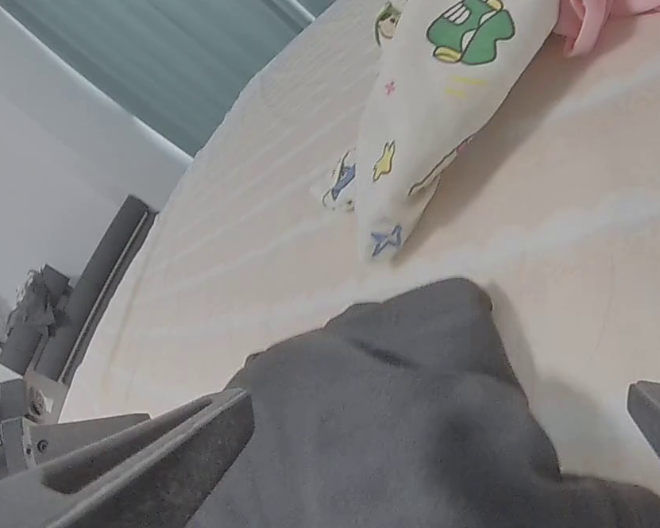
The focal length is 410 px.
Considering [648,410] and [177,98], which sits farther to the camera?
[177,98]

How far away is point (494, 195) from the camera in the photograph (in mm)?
196

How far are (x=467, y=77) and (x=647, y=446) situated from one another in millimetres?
173

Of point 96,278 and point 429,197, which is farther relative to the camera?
point 96,278

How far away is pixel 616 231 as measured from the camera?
13.1 cm

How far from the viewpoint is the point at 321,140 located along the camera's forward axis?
1.511ft

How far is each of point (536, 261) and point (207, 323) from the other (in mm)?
373

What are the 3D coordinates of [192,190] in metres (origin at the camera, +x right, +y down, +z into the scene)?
(-0.370, -0.186, 1.092)

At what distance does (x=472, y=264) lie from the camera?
18.8 cm

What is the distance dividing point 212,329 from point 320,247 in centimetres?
17.6

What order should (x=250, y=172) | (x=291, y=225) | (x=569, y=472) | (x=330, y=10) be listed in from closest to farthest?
1. (x=569, y=472)
2. (x=291, y=225)
3. (x=250, y=172)
4. (x=330, y=10)

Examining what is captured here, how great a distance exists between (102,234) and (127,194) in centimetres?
29.9

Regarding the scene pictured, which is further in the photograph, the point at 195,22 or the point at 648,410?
the point at 195,22

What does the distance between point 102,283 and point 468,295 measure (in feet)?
8.837

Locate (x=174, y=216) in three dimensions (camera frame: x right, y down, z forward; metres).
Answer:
(-0.423, -0.118, 1.112)

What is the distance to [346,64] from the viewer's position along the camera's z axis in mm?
566

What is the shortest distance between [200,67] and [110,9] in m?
0.598

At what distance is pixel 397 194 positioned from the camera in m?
0.202

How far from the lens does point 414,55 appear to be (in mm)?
196

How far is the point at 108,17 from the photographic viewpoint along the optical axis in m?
1.943

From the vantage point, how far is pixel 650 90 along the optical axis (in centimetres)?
13.8

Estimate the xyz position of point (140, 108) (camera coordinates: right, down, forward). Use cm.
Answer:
(-127.9, -96.1, 254.6)

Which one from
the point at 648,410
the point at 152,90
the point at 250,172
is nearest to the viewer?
the point at 648,410
